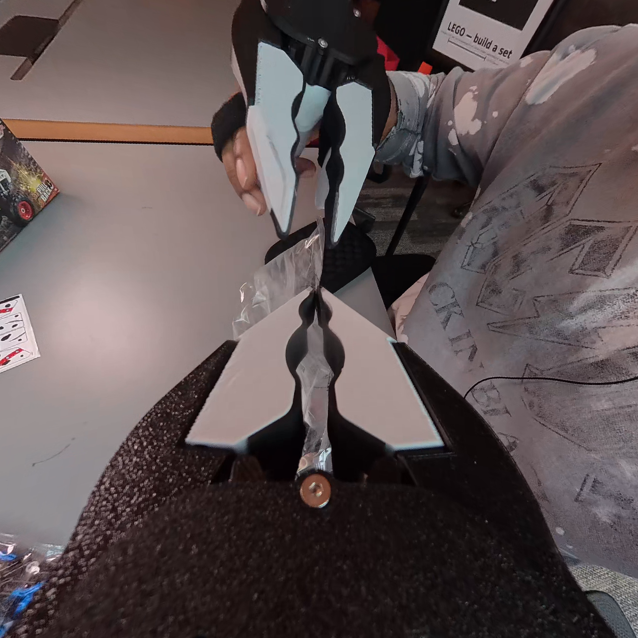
Query: Give me the range from the camera to the spot at (87, 248). Give it in cm.
Result: About 40.4 cm
Query: Estimate the true distance between the spot at (133, 605) and the spot at (485, 286). Give it in cm.
Result: About 32.0 cm
Query: Estimate how far from the lens the spot at (133, 605) is. Give it in cm.
Result: About 3.9 cm
Query: I'm wondering how far the spot at (371, 298) is from the spot at (610, 204). Give it in cm.
Result: About 26.6 cm
Query: ok so the spot at (610, 204) and the spot at (485, 286), which one is further away from the camera in this shot
Result: The spot at (485, 286)
Query: Estimate depth: the spot at (371, 298). Give it in cm.
Result: About 42.4 cm
